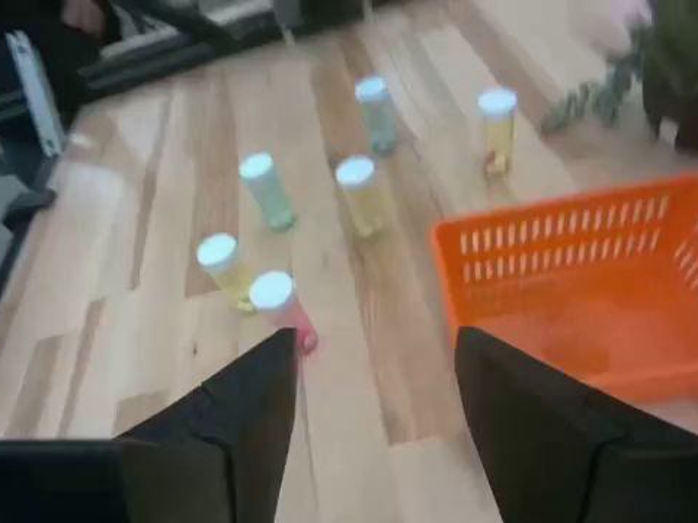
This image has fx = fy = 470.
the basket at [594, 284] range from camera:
294 millimetres
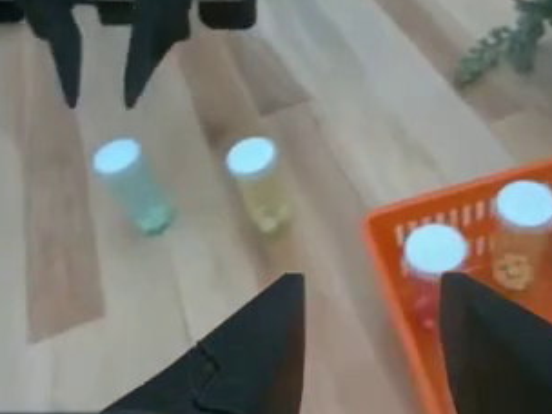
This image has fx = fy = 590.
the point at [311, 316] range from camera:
319 millimetres
